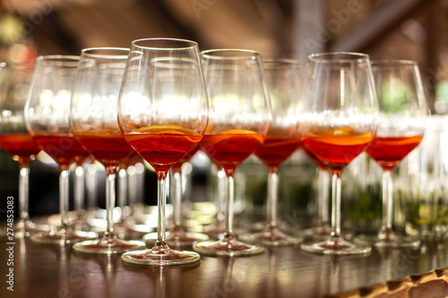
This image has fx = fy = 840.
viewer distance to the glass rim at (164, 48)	814 mm
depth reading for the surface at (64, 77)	1024 mm
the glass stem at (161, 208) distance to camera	814 mm
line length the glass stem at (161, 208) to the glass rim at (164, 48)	154 mm
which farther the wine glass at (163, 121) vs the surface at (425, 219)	The surface at (425, 219)
